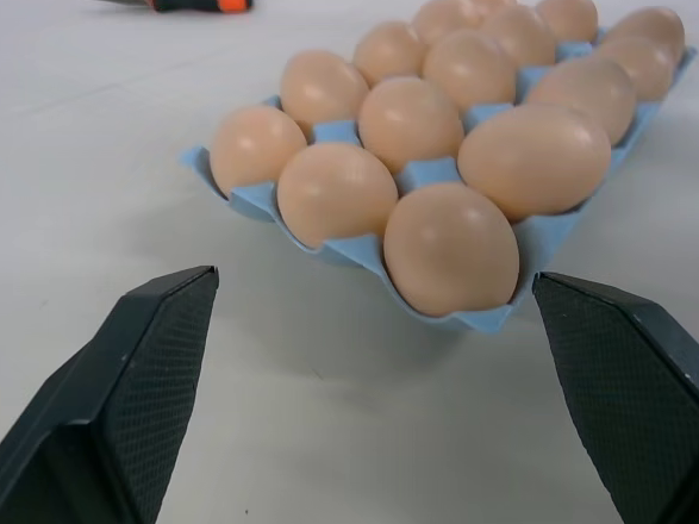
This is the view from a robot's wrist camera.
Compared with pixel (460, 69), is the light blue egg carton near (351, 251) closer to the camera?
yes
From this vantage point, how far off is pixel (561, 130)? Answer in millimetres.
about 149 millimetres
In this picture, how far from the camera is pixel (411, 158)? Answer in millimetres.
about 180 millimetres
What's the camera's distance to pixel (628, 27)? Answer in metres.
about 0.236 metres
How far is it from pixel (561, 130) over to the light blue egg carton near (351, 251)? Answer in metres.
about 0.077 metres
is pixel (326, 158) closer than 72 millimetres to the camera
no
